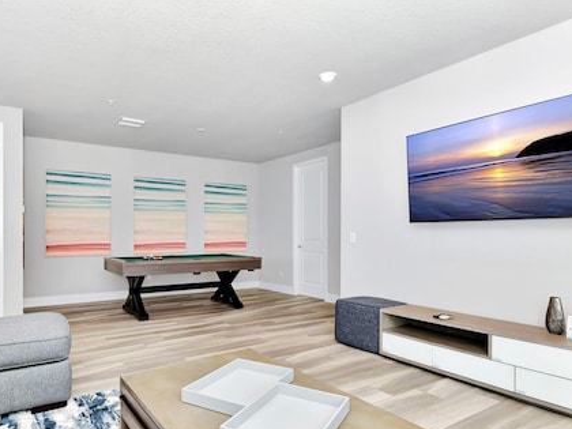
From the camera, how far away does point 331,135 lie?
5778mm

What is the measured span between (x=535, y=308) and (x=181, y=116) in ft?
13.3

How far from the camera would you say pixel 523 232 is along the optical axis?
10.0ft

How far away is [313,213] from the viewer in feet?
21.6

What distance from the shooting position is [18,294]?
3908 millimetres

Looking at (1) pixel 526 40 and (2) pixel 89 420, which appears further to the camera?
(1) pixel 526 40

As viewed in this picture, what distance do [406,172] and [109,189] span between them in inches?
183

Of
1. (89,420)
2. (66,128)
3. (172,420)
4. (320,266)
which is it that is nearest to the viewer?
(172,420)

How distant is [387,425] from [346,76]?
3.11 meters

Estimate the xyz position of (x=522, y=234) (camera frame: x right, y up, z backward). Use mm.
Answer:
(1758, -172, -3061)

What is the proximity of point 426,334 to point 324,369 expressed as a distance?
0.98 metres

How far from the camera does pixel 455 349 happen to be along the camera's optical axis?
2.93 m

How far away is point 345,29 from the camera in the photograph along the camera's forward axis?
112 inches

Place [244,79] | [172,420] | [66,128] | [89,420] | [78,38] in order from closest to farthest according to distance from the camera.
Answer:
[172,420], [89,420], [78,38], [244,79], [66,128]

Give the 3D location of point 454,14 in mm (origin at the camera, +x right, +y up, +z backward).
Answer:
(1085, 1310, -2746)

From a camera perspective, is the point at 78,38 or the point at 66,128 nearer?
the point at 78,38

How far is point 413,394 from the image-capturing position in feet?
8.56

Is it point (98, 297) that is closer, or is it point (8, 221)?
point (8, 221)

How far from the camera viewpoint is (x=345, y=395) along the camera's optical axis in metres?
1.45

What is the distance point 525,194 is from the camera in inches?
119

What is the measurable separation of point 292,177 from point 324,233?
1.31 meters

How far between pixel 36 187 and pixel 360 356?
5.18 meters

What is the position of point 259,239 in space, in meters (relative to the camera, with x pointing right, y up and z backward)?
(-0.59, -0.53, -7.72)
